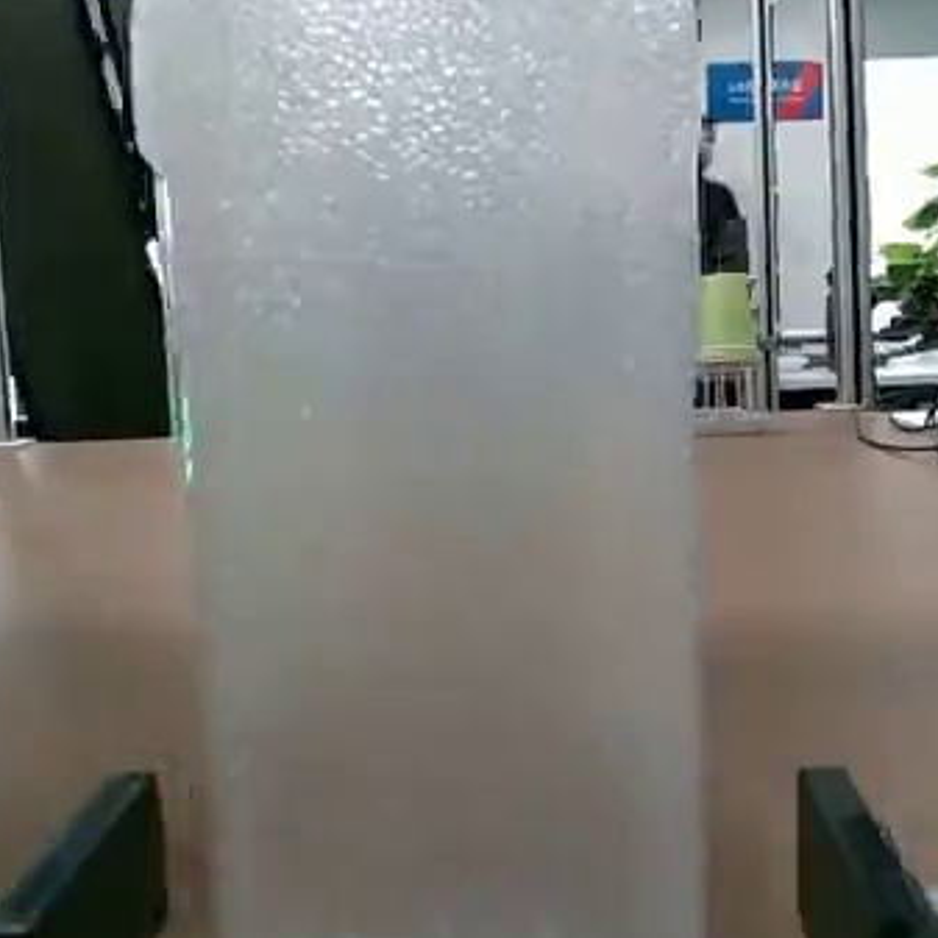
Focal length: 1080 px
The end effector points straight at the bottle at x=441, y=402 after shifting 2 mm to the left and 60 mm up.
From where the picture was taken, the bottle at x=441, y=402 is about 108 mm away.
